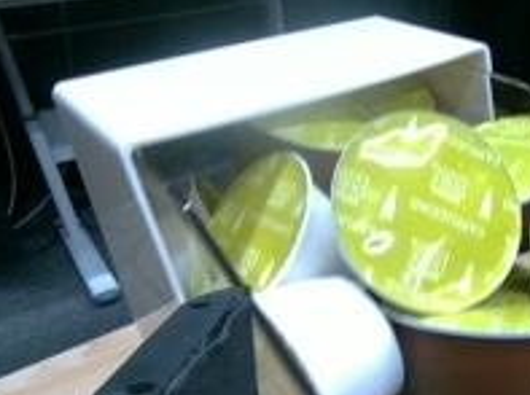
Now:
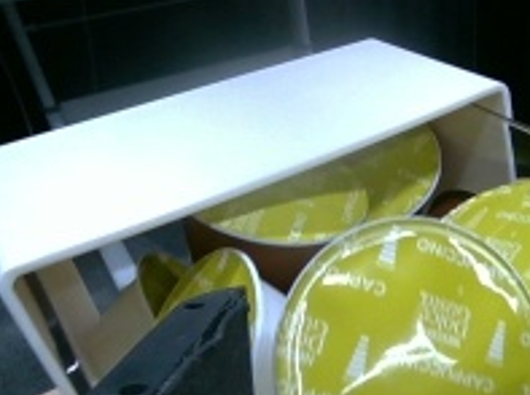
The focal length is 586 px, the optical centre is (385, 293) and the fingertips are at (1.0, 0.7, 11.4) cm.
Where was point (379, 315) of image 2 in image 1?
[404, 176]
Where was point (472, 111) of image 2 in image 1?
[460, 68]
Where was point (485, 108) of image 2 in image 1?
[470, 65]
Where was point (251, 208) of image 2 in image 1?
[295, 122]
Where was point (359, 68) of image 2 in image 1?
[364, 35]
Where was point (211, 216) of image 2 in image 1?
[267, 124]
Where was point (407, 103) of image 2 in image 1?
[407, 58]
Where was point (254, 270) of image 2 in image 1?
[303, 162]
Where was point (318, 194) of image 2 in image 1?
[343, 120]
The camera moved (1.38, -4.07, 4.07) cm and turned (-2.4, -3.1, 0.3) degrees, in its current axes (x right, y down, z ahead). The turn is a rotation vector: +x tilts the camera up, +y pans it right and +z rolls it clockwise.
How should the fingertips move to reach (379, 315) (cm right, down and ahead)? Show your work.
Same point in image 1: (404, 176)
Lens distortion: small
Without the rotation = (404, 176) rotated by (2.4, 3.1, -0.3) degrees = (435, 150)
Parallax in y = 150 − 315 = -165 px
Pixels from centre = 150 − 293 = -143 px
Depth = (focal length × move down − pixels from centre × move ahead) ÷ parallax = (586 × (-4.07) − (-143) × 4.07) ÷ (-165) = (-2385.02 − (-582.01)) ÷ (-165) = -1803.01 ÷ (-165) = 10.9 cm
Right of the camera = (x − centre x) × depth ÷ focal length = (379 − 385) × 10.9 ÷ 586 = -0.1 cm
Down from the camera = (y − centre y) × depth ÷ focal length = (315 − 293) × 10.9 ÷ 586 = 0.4 cm
Offset = (right, down, depth) − fingertips = (-0.1, 0.4, 10.9) − (1.0, 0.7, 11.4) = (-1.1, -0.3, -0.5) cm
If I closed now, would that point be between the fingertips? yes
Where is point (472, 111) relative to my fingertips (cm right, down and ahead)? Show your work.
Same point in image 1: (460, 68)
Lens distortion: small
Without the rotation = (460, 68) rotated by (2.4, 3.1, -0.3) degrees = (493, 37)
Parallax in y = 37 − 111 = -74 px
Pixels from centre = 37 − 293 = -256 px
Depth = (focal length × move down − pixels from centre × move ahead) ÷ parallax = (586 × (-4.07) − (-256) × 4.07) ÷ (-74) = (-2385.02 − (-1041.92)) ÷ (-74) = -1343.1 ÷ (-74) = 18.1 cm
Right of the camera = (x − centre x) × depth ÷ focal length = (472 − 385) × 18.1 ÷ 586 = 2.7 cm
Down from the camera = (y − centre y) × depth ÷ focal length = (111 − 293) × 18.1 ÷ 586 = -5.6 cm
Offset = (right, down, depth) − fingertips = (2.7, -5.6, 18.1) − (1.0, 0.7, 11.4) = (1.7, -6.3, 6.7) cm
If I closed now, would that point be between the fingertips? no
